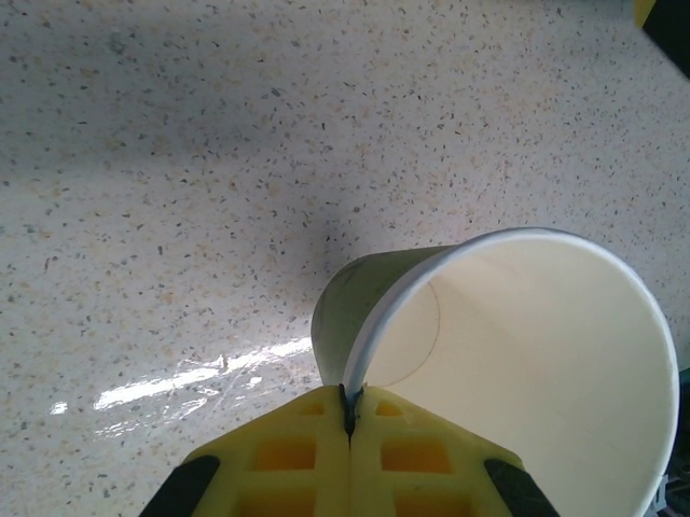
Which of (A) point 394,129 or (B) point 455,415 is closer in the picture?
(B) point 455,415

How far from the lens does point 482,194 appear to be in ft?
0.860

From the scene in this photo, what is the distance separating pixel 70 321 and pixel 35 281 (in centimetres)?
2.4

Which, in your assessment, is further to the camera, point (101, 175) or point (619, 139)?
point (619, 139)

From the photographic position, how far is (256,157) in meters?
0.212

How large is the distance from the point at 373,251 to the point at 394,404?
0.166 meters

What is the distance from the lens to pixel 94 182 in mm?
190

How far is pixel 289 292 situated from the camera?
230 mm

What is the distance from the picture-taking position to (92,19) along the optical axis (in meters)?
0.180

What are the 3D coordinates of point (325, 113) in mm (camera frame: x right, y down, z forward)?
(-10, -76, 221)

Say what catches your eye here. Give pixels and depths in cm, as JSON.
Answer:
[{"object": "cup", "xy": [518, 355], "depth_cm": 14.9}]

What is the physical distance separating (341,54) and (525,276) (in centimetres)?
15.4

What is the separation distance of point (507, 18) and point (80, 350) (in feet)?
0.971

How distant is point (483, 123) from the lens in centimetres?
25.4

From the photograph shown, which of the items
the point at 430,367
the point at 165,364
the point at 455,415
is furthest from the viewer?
the point at 165,364

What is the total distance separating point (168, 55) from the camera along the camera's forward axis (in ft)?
0.629

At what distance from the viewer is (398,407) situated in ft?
0.261

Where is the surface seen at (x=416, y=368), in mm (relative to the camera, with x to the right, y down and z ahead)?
(33, 51, 192)
